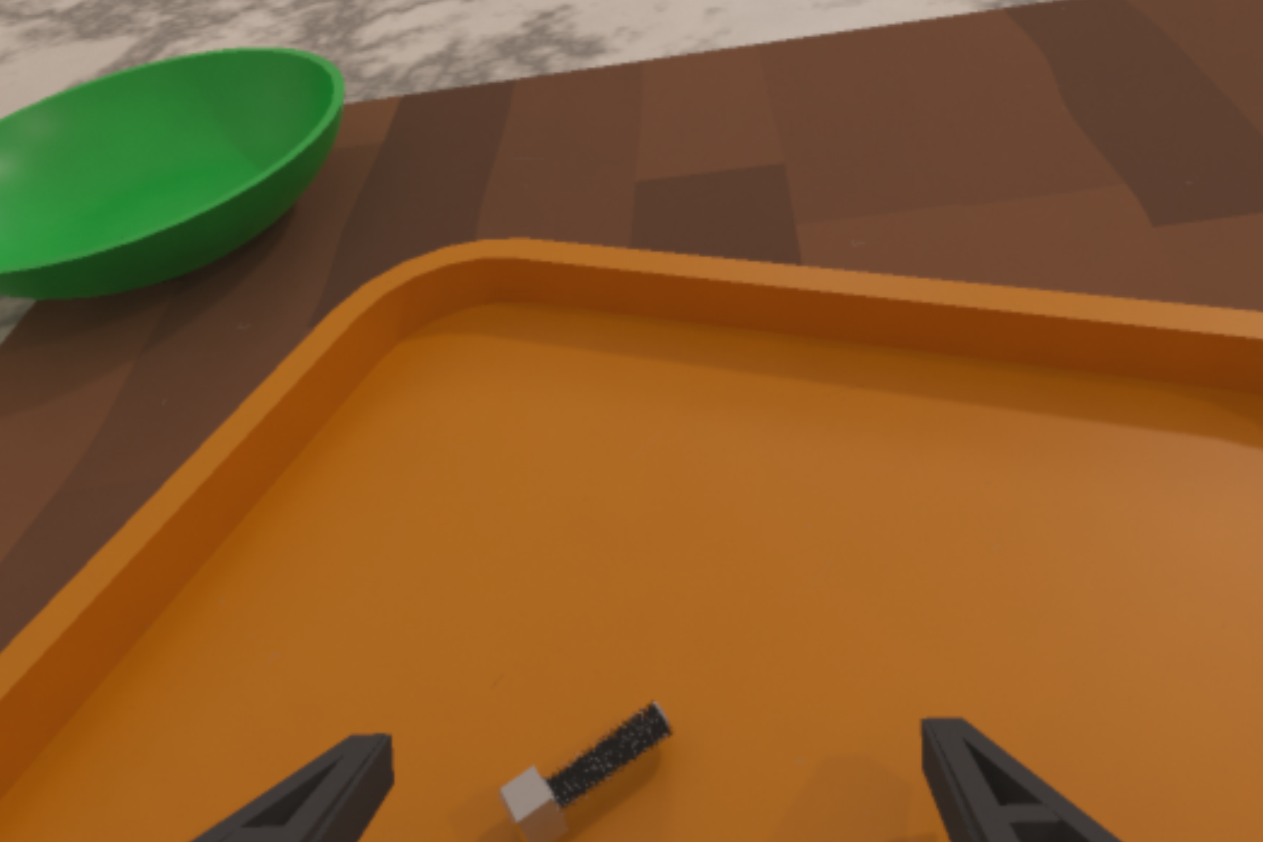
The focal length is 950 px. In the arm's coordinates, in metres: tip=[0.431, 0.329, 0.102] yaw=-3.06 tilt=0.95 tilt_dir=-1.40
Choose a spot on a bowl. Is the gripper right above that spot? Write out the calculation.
Bowl: at (141, 172)
Spot straight below the gripper: (674, 795)
Error right in the image ≈ -0.175 m
Error up in the image ≈ 0.203 m
Image right, in the arm's axes = (cos(yaw), sin(yaw)) = (cos(-3.06), sin(-3.06)) = (-0.997, -0.082)
Image up, in the arm's axes = (-sin(yaw), cos(yaw)) = (0.082, -0.997)
Move = error right · image right + error up · image up = -0.175 · (-0.997, -0.082) + 0.203 · (0.082, -0.997) = (0.191, -0.188) m
Target = tip + move = (0.431, 0.329) + (0.191, -0.188) = (0.622, 0.141) m
Distance to move = √(0.191² + (-0.188)²) = 0.268 m
Lined up (within 0.02 m)? 0.268 ≥ 0.02, so no
